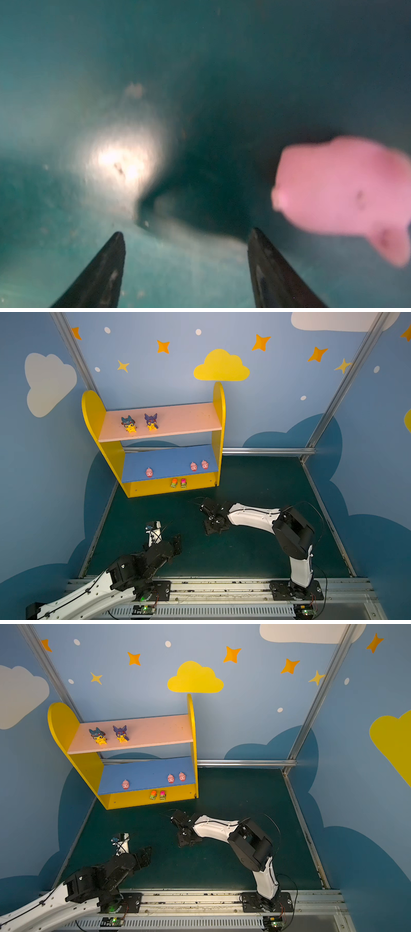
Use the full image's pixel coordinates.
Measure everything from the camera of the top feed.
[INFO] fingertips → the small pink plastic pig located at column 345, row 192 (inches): 2.9
